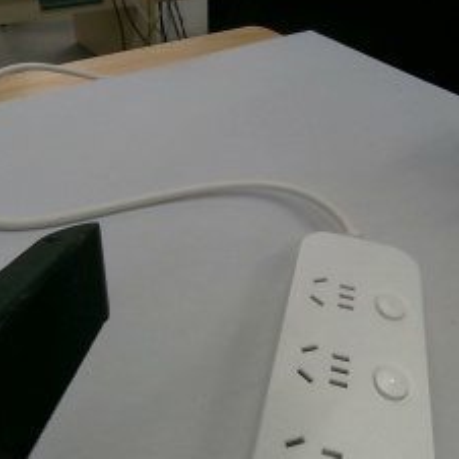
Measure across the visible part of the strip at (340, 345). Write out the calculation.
Actual size ≈ 6.9 cm
Edges: (279, 345), (425, 345)
Apparent size = 425 - 279 = 146 px
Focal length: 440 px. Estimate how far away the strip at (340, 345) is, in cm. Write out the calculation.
Distance from the camera = focal length * actual size / apparent size = 440 * 6.9 / 146 = 20.8 cm
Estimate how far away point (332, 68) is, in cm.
51.9
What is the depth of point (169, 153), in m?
0.352
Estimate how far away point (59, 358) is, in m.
0.079
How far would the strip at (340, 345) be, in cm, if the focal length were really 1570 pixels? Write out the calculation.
Distance from the camera = focal length * actual size / apparent size = 1570 * 6.9 / 146 = 74.2 cm
